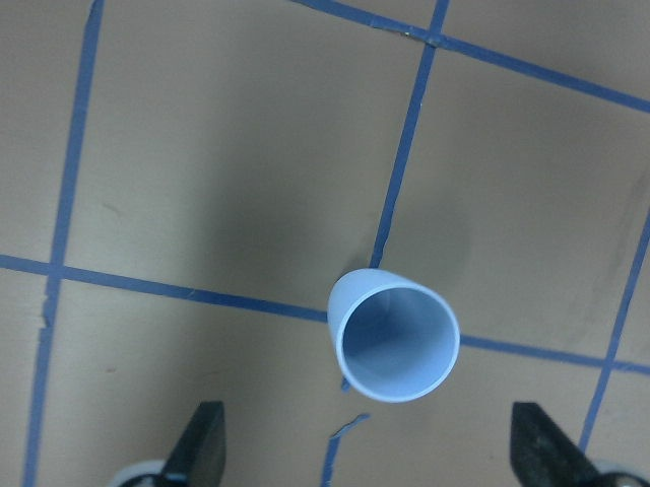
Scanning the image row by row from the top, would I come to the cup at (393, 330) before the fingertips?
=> yes
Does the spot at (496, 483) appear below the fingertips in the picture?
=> yes
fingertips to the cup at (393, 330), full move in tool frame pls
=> right 1.6 in, down 1.5 in and forward 8.7 in
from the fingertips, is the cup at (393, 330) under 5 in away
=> no
